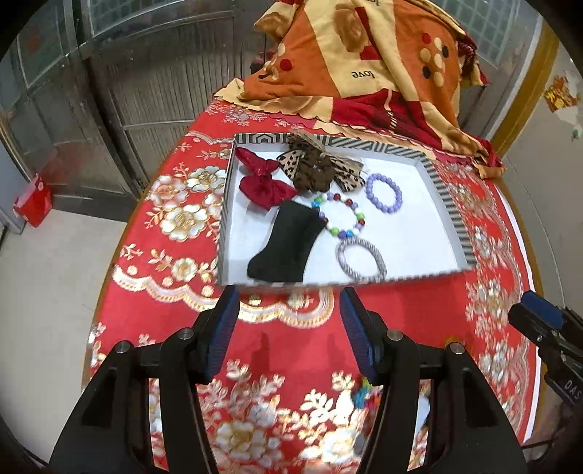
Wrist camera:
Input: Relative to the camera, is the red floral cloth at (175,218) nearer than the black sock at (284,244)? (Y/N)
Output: N
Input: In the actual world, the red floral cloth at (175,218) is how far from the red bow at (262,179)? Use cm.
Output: 13 cm
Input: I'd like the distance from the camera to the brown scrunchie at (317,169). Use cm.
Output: 30 cm
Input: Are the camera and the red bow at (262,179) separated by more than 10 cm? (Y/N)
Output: Y
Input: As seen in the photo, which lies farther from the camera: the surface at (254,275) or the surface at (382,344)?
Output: the surface at (254,275)
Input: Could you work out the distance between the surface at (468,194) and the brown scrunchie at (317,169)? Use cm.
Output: 34 cm
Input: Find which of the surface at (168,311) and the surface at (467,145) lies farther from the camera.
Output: the surface at (467,145)
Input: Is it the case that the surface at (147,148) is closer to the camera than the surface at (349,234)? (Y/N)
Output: N
